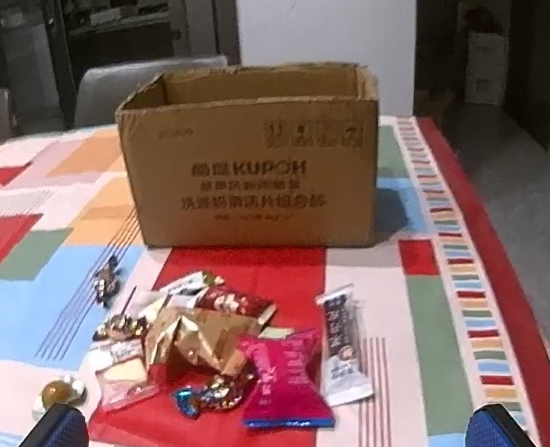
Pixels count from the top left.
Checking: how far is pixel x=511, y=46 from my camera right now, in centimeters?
303.5 centimeters
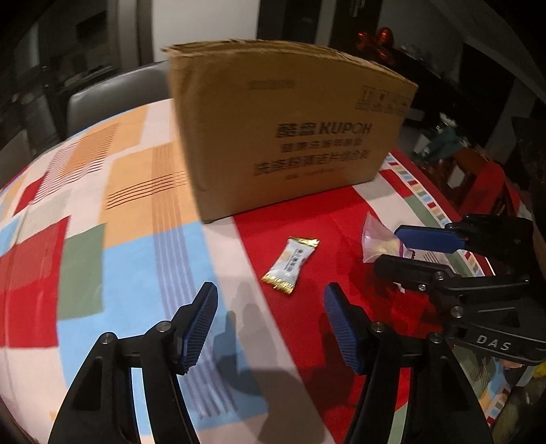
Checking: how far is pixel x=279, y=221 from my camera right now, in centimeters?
20.6 centimeters
